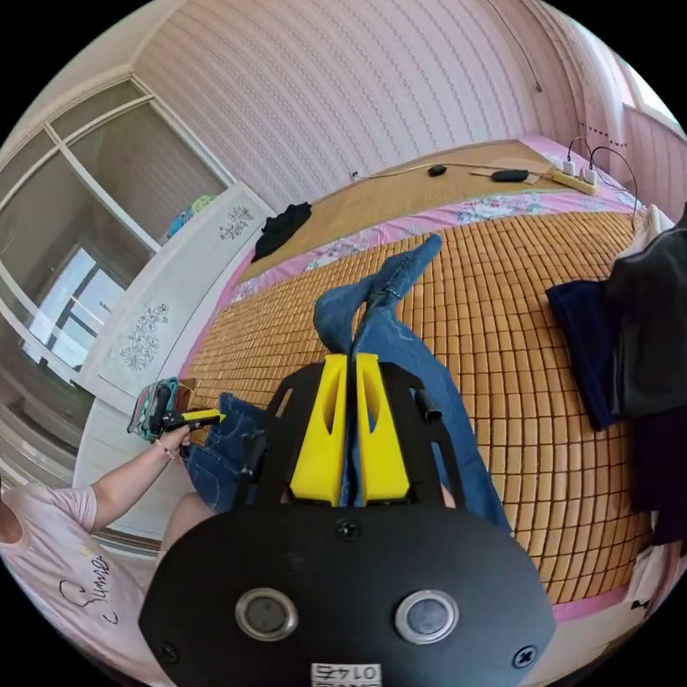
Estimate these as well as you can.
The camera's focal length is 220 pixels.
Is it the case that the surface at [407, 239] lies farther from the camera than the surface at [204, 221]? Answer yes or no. no
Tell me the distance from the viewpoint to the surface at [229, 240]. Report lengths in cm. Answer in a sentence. Relative to the camera, the surface at [229, 240] sits at a depth of 163.4cm.
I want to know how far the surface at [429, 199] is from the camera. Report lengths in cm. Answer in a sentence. The range from the camera to the surface at [429, 199] is 82.6cm.
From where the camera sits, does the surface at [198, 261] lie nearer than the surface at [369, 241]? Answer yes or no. no
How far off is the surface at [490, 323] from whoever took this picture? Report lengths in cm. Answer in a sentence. The picture puts the surface at [490, 323] at a depth of 40.3cm.
